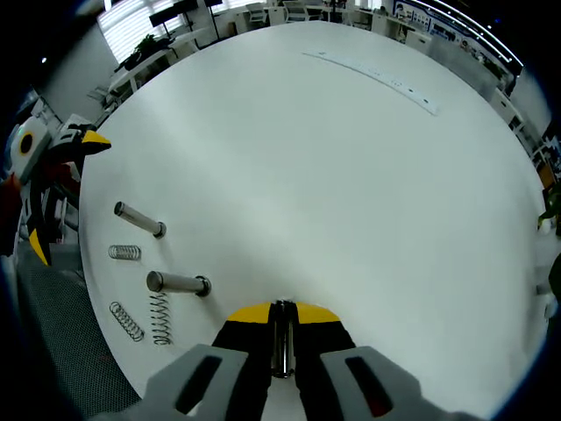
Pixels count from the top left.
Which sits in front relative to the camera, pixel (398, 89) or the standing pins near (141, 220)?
The standing pins near (141, 220)

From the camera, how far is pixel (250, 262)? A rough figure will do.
14 centimeters

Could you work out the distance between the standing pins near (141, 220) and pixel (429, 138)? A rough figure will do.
34 centimeters

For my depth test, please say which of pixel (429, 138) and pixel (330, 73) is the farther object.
Pixel (330, 73)

